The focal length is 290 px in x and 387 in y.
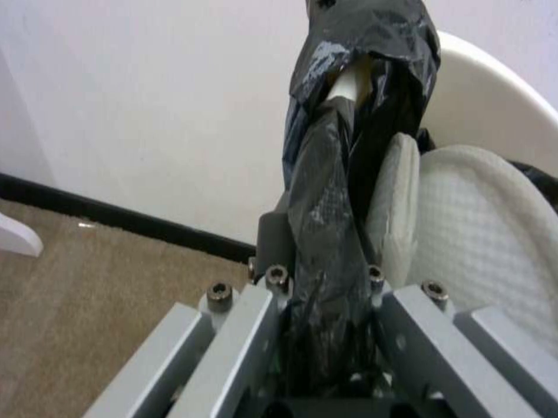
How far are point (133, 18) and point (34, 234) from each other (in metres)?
0.404

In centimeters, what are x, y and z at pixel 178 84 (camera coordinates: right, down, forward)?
(-20.6, -19.1, 58.5)

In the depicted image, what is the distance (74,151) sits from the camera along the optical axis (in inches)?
24.76

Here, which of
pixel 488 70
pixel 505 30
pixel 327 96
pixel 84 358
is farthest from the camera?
pixel 505 30

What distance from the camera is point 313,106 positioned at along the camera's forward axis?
0.104 meters

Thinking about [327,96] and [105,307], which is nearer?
[327,96]

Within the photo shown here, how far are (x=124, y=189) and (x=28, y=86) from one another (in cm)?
22.7

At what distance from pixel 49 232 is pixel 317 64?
0.773 metres

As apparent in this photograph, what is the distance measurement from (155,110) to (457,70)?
575 mm

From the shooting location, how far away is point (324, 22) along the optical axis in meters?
0.109

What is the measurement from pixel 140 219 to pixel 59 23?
0.345 metres

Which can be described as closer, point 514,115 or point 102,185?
point 514,115

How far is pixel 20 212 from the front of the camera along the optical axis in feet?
2.135

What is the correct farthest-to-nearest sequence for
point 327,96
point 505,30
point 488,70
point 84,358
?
1. point 505,30
2. point 84,358
3. point 488,70
4. point 327,96

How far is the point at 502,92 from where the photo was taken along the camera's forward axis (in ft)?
0.589

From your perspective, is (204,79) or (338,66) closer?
(338,66)

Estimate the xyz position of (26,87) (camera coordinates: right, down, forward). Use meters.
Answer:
(-0.495, -0.179, 0.559)

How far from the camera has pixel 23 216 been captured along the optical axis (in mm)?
648

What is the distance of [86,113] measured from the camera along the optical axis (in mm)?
593

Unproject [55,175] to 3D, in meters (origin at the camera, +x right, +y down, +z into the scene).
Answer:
(-0.510, -0.057, 0.652)

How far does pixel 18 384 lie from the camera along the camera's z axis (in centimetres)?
46.9

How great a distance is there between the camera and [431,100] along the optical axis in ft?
0.611

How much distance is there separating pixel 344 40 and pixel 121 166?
67.3 centimetres
